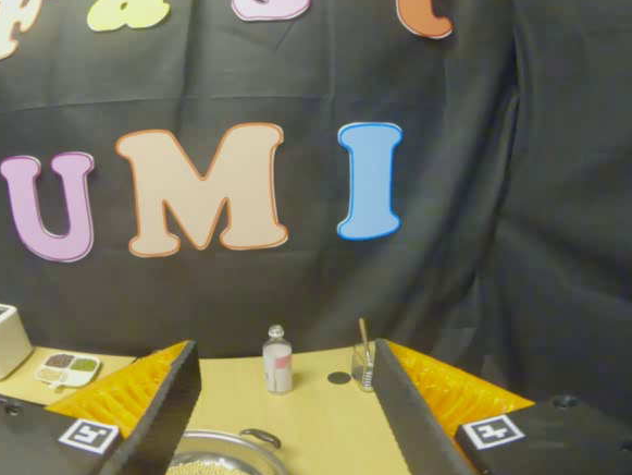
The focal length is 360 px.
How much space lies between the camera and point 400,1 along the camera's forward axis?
2.473 ft

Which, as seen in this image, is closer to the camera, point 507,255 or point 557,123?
point 557,123

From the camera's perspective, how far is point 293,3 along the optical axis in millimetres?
704

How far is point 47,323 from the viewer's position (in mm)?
697

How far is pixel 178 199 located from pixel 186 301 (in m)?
0.290

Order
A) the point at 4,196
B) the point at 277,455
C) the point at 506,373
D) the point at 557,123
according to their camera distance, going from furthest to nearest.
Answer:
the point at 506,373 → the point at 557,123 → the point at 4,196 → the point at 277,455

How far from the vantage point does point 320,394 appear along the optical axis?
0.711m

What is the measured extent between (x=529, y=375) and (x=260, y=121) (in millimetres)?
1030

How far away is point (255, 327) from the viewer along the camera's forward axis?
0.872 m

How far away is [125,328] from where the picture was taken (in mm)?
788

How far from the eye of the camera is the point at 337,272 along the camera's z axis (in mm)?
895

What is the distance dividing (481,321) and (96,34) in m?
1.399

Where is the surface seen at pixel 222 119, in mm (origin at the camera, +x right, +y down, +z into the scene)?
(-213, -304, 733)

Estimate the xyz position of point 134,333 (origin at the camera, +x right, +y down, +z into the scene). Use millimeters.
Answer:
(-467, 303, 799)

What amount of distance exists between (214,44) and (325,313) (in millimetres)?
824

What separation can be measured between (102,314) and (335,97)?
85.9cm

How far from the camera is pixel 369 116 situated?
80.7cm

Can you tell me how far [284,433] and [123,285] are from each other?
0.543m

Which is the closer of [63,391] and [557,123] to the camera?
[63,391]

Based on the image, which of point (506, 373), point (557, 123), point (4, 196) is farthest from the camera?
point (506, 373)

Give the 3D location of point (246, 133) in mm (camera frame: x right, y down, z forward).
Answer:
(-158, -268, 751)

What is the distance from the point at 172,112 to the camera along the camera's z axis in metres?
0.710

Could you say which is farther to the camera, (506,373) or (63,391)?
(506,373)
